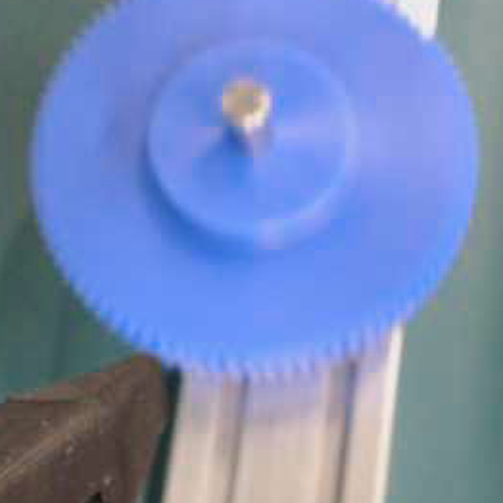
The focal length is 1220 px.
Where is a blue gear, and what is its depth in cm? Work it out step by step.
Position in the image: (235, 260)
Endpoints: (36, 139), (473, 197)
Apparent size = sqrt((473 - 36)^2 + (197 - 139)^2) = 441 px
True size: about 11.8 cm
Distance = focal length * true size / apparent size = 1220 * 11.8 / 441 = 32.6 cm
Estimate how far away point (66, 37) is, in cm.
39.3
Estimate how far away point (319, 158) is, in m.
0.312
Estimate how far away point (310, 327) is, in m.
0.314
